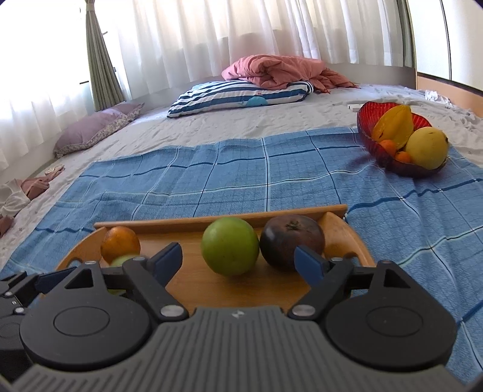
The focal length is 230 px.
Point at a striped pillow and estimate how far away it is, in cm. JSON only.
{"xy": [210, 96], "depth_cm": 98.9}
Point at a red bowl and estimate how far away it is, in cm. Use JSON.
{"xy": [371, 112], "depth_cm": 40.8}
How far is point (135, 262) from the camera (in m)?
0.088
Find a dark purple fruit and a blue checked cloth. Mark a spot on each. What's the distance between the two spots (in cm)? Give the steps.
Dark purple fruit: pixel (286, 232), depth ≈ 20.2 cm
Blue checked cloth: pixel (425, 225), depth ≈ 21.2 cm
Difference in the image plane ≈ 19.4 cm
Depth difference = 21.2 - 20.2 = 1.0 cm
Distance = √(difference in the image plane² + depth difference²) = √(19.4² + 1.0²) = 19.4 cm
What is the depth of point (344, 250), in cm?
20.1
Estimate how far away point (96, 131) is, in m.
1.064
